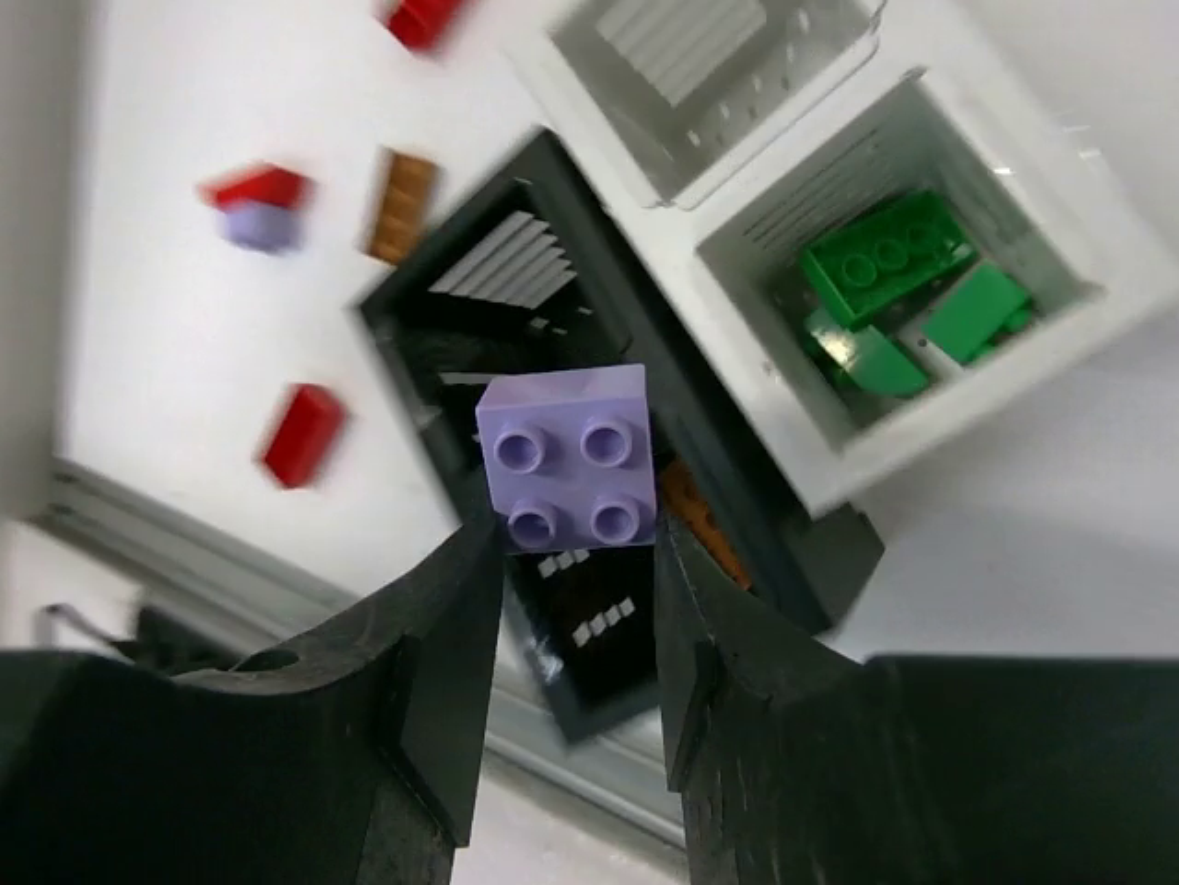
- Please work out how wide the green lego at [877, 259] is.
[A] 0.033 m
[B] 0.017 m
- A
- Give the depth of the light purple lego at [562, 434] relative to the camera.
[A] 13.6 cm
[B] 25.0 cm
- A
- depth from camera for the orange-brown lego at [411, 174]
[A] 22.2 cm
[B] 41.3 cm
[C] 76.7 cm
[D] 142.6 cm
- B
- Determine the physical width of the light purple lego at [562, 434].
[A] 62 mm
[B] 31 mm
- B
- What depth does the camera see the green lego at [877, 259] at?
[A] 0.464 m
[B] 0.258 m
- B
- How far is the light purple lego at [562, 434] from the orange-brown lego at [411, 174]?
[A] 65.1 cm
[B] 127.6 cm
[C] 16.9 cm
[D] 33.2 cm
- D
